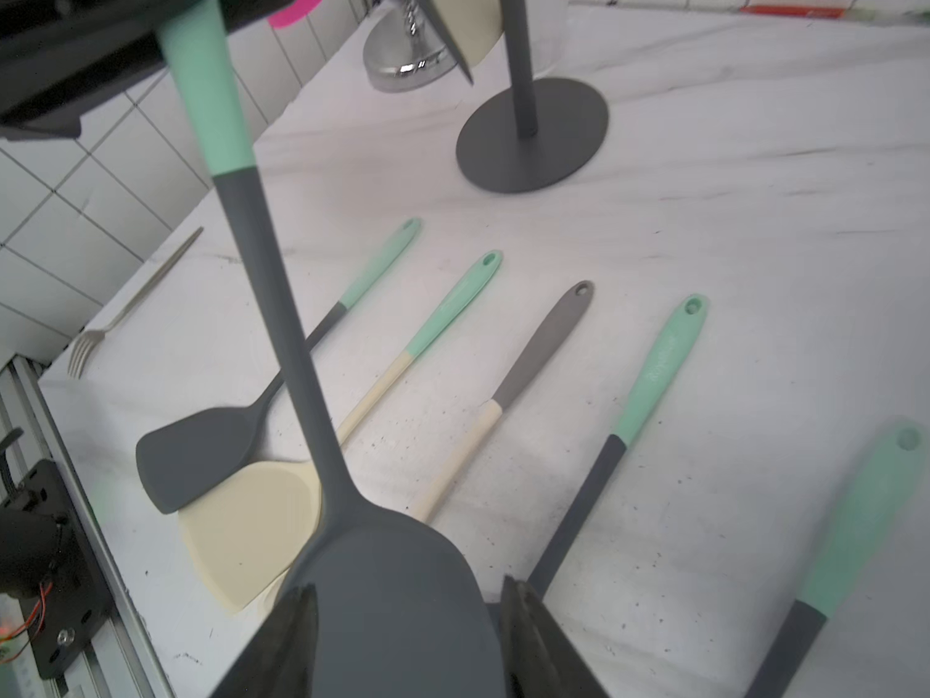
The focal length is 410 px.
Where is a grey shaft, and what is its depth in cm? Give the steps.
Pixel: (567, 312)
Edges: (499, 404), (590, 281)
Span in the image = √((590 - 499)² + (404 - 281)²) = 153 px
Actual span ≈ 11.6 cm
Distance from the camera = focal length × actual span / span in the image = 410 × 11.6 / 153 = 31.1 cm
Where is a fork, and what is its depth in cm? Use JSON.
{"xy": [90, 337], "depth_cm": 50.4}
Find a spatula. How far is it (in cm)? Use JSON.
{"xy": [201, 448], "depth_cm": 35.1}
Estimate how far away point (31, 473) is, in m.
0.440
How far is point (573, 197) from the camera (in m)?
0.354
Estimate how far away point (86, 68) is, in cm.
9.2
